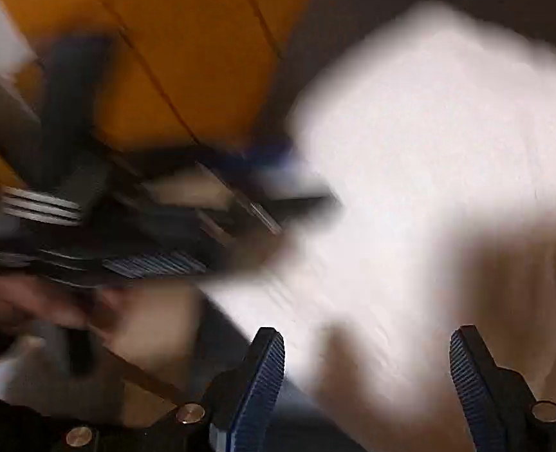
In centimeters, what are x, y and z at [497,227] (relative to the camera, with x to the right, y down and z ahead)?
(12.6, 0.1, 20.3)

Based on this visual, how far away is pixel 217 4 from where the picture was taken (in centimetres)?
91.3

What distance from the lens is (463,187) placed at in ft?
0.752

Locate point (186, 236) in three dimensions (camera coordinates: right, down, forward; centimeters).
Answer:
(-3.6, 0.4, 15.3)

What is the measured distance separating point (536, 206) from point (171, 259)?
0.202m

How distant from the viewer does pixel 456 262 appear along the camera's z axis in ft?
0.665

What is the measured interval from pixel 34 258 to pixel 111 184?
1.97 inches

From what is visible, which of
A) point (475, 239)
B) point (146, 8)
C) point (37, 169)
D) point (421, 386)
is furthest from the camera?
point (146, 8)

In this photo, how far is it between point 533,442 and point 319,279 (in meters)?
0.179

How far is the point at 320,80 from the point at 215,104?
33.71 inches

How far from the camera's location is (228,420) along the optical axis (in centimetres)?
7.6

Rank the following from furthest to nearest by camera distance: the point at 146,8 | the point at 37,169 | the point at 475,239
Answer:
1. the point at 146,8
2. the point at 475,239
3. the point at 37,169

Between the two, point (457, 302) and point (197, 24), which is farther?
point (197, 24)

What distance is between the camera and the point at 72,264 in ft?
0.507

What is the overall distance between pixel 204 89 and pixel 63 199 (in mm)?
1079

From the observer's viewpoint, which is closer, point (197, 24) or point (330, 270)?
point (330, 270)

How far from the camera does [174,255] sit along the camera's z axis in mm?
155

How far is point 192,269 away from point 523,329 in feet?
0.527

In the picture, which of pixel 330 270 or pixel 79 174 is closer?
pixel 79 174

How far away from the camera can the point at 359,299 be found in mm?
216

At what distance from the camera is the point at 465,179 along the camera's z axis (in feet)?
0.762

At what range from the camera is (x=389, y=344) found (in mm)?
194

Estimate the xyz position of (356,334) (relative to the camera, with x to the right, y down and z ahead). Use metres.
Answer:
(0.041, 0.059, 0.205)
